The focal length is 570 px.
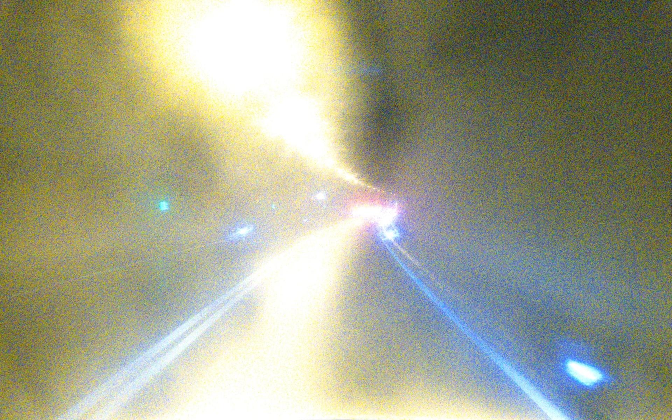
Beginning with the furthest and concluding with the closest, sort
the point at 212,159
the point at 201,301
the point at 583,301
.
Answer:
the point at 212,159, the point at 201,301, the point at 583,301

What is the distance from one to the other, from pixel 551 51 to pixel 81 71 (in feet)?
35.4

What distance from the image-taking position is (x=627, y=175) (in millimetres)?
6779

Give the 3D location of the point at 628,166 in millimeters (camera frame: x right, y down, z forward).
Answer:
(3446, -459, 6786)

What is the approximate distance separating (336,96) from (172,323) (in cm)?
1345

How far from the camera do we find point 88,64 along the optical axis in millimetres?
13734

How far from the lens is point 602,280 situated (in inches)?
283

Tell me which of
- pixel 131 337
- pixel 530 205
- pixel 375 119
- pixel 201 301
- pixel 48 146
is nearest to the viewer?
pixel 131 337

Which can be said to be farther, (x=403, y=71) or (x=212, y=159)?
(x=212, y=159)

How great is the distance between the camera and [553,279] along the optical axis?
348 inches

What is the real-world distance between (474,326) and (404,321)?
91cm

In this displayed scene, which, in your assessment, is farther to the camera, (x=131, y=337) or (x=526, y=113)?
(x=526, y=113)

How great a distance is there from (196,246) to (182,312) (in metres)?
13.1

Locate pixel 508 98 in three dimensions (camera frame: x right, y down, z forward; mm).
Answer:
(3344, -2058, 11310)

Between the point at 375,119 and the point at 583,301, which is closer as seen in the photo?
the point at 583,301

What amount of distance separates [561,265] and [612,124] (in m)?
2.23

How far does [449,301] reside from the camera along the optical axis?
909cm

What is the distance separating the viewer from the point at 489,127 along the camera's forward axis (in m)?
13.0

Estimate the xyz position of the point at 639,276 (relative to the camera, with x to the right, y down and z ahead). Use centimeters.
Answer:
(337, 75, 638)

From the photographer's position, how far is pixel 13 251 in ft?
38.2

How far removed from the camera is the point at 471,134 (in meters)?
14.9

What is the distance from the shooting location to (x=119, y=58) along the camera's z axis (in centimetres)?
1363

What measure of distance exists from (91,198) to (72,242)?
6.12 feet
